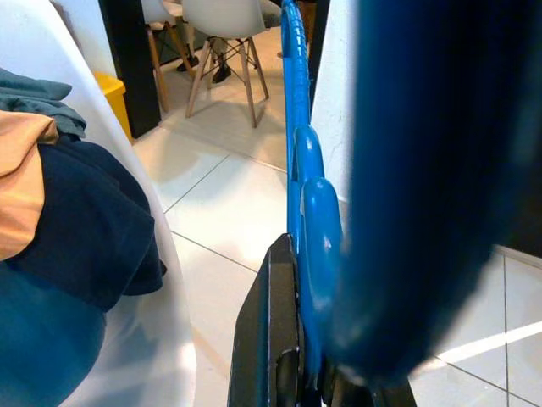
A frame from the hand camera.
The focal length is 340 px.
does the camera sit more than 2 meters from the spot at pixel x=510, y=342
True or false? false
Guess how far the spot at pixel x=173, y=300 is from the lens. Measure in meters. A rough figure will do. 0.50
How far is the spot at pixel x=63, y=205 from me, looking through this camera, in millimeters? 255
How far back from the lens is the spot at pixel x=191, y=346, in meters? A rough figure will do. 0.47
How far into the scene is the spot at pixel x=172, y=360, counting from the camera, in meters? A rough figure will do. 0.45
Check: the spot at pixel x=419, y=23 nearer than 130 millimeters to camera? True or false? true
